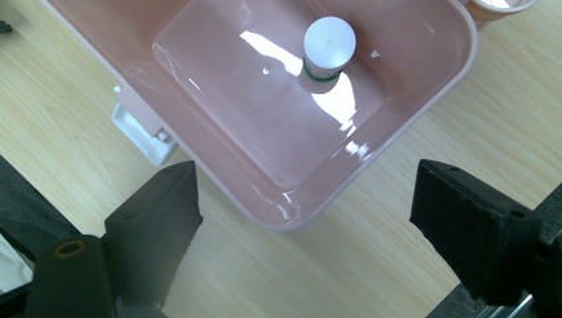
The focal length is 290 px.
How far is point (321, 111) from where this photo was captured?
0.910 ft

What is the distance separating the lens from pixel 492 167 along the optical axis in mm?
270

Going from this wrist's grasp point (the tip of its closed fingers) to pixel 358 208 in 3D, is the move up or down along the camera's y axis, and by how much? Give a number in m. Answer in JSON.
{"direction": "down", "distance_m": 0.042}

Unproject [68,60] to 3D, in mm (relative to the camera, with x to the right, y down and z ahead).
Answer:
(-219, -101, 295)

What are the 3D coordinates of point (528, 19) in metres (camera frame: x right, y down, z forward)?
(0.227, -0.128, 0.263)

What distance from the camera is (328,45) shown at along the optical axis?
0.221 metres

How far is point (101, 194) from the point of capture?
29.5 cm

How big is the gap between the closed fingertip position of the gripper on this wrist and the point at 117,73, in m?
0.121

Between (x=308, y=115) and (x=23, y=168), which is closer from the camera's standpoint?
(x=308, y=115)

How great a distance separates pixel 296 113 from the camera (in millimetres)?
279

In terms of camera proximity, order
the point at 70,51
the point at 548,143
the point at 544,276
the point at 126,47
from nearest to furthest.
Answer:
the point at 544,276 < the point at 126,47 < the point at 548,143 < the point at 70,51

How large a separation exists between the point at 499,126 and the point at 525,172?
50 mm

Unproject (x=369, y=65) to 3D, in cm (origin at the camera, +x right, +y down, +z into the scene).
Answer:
(8.4, -8.8, 27.3)

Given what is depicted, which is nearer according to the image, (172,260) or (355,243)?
(172,260)

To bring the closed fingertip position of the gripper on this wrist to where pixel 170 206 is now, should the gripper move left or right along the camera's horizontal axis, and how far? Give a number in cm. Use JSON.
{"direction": "left", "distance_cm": 3.8}

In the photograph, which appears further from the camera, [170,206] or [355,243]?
[355,243]

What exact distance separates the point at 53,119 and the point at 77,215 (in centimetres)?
10.2

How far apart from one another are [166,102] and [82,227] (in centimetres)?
19.1

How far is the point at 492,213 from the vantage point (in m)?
0.066

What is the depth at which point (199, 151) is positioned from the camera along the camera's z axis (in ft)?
0.535

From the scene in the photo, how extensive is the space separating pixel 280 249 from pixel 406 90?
7.43 inches

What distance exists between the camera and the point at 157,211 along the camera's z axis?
6.9cm

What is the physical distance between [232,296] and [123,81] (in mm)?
227

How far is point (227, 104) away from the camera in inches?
11.12

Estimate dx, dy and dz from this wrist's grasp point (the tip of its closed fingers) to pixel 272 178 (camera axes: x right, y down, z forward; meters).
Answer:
(-0.017, 0.013, 0.170)

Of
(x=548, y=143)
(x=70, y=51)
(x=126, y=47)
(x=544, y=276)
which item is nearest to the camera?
(x=544, y=276)

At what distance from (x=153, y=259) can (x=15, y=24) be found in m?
0.374
